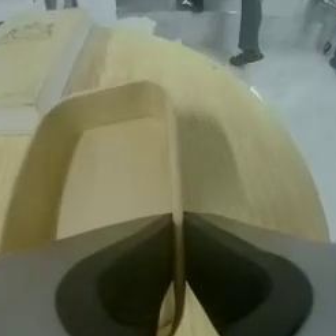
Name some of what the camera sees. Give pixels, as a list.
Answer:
- container (100, 167)

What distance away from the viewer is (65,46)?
0.712ft

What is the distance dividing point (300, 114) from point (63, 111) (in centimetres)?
144.1

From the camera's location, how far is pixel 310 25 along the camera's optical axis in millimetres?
1374

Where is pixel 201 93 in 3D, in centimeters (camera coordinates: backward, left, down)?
(-23.3, -4.0, -8.8)

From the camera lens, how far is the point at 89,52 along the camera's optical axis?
0.896ft

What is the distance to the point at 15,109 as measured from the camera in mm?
174

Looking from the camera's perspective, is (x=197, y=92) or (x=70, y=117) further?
(x=197, y=92)

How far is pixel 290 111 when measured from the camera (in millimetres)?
1193

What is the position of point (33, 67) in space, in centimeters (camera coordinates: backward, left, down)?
(-19.3, 15.7, -10.4)

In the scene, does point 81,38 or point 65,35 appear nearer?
point 65,35

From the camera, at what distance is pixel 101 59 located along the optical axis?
269 mm

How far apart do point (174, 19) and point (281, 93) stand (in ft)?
3.234

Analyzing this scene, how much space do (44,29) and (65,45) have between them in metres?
0.054

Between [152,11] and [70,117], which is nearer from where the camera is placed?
[70,117]

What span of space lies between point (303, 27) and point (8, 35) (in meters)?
2.232

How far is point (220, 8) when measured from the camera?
1.269 meters

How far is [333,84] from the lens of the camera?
136.0cm
